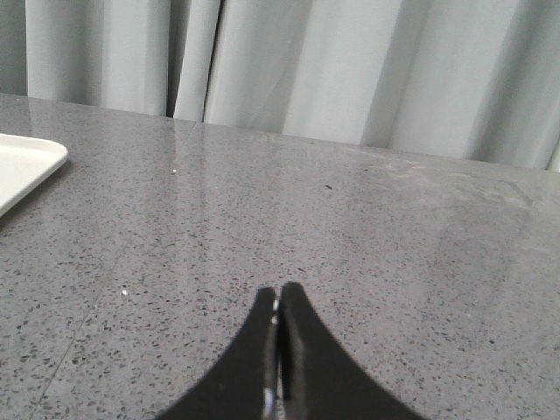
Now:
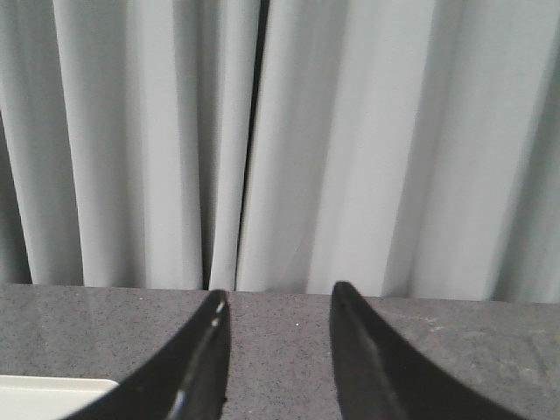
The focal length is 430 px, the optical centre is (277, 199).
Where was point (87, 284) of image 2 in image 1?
[30, 95]
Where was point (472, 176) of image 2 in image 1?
[472, 12]
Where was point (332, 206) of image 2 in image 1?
[318, 35]
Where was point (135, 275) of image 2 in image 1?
[89, 98]
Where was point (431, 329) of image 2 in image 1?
[413, 167]
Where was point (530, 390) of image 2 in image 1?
[517, 210]
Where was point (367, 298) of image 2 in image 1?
[346, 144]
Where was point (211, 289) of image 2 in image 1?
[175, 117]
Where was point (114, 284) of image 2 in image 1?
[63, 100]
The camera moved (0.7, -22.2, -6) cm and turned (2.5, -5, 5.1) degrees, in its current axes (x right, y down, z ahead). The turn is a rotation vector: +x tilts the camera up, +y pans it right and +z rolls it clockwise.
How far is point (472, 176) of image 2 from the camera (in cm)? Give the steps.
Same point in image 1: (472, 12)
Lens distortion: small
With the camera's turn undone = (472, 12) rotated by (-2.5, 5, -5.1) degrees = (498, 8)
Shift in y = 8 − 176 = -168 px
Pixels from centre = 8 − 199 = -191 px
Depth = (focal length × move down − pixels from centre × move ahead) / shift = (430 × (-22.2) − (-191) × (-6)) / (-168) = (-9546 − 1146) / (-168) = -10692 / (-168) = 63.6 cm
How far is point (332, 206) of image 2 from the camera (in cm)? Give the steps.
Same point in image 1: (318, 35)
Lens distortion: small
With the camera's turn undone = (318, 35) rotated by (-2.5, 5, -5.1) degrees = (341, 50)
Shift in y = 50 − 206 = -156 px
Pixels from centre = 50 − 199 = -149 px
Depth = (focal length × move down − pixels from centre × move ahead) / shift = (430 × (-22.2) − (-149) × (-6)) / (-156) = (-9546 − 894) / (-156) = -10440 / (-156) = 66.9 cm
